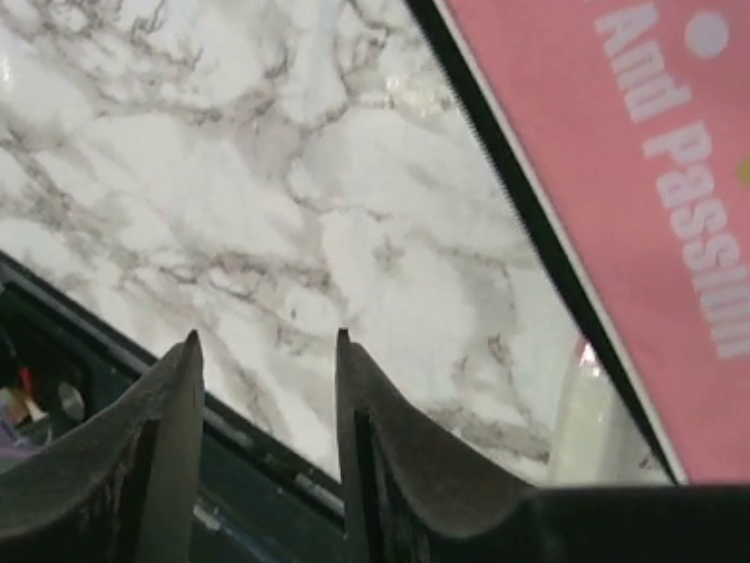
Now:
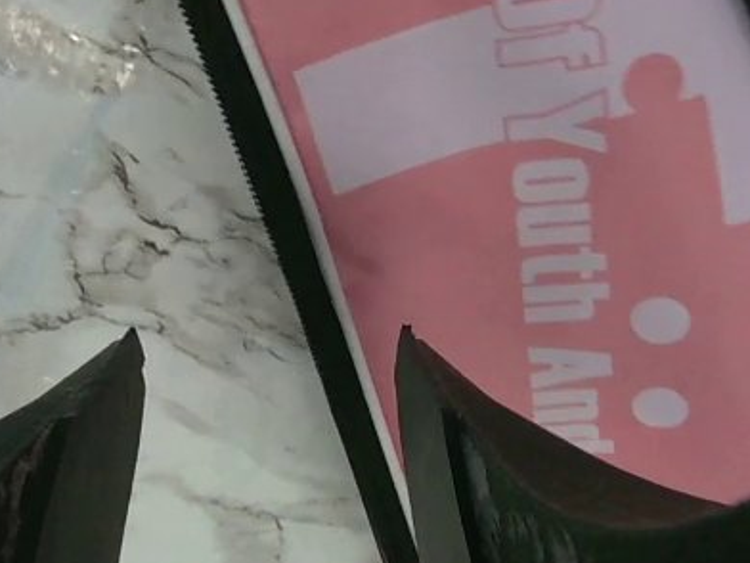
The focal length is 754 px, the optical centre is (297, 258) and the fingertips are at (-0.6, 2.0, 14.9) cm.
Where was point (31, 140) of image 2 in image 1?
out of view
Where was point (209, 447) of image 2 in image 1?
[441, 199]
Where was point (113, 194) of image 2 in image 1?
[350, 13]
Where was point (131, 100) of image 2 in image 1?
out of view
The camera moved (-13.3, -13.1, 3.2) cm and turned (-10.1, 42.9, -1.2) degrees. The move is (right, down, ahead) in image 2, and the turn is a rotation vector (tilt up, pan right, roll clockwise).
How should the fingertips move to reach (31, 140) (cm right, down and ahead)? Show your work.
Same point in image 1: out of view, so can't triangulate
Estimated depth ≈ 17.5 cm
Right of the camera = (x - centre x) × depth / focal length = (31 - 297) × 17.5 / 754 = -6.2 cm
Down from the camera = (y - centre y) × depth / focal length = (140 - 258) × 17.5 / 754 = -2.7 cm
From the fingertips = (right, down, depth) - fingertips = (-6.2, -2.7, 17.5) - (-0.6, 2.0, 14.9) = (-5.6, -4.7, 2.6) cm
Is that point where the fingertips would close? no
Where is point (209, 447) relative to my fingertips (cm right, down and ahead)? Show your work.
Same point in image 1: (441, 199)
Lens distortion: small
With the camera's turn undone = (441, 199) rotated by (10.1, -42.9, 1.2) degrees = (-180, 31)
Parallax in y = 31 - 447 = -416 px
Pixels from centre = 31 - 258 = -227 px
Depth = (focal length × move down - pixels from centre × move ahead) / parallax = (754 × (-13.1) - (-227) × 3.2) / (-416) = (-9877.4 - (-726.4)) / (-416) = -9151 / (-416) = 22.0 cm
Right of the camera = (x - centre x) × depth / focal length = (209 - 297) × 22.0 / 754 = -2.6 cm
Down from the camera = (y - centre y) × depth / focal length = (447 - 258) × 22.0 / 754 = 5.5 cm
From the fingertips = (right, down, depth) - fingertips = (-2.6, 5.5, 22.0) - (-0.6, 2.0, 14.9) = (-2.0, 3.5, 7.1) cm
Is that point where the fingertips would close? no
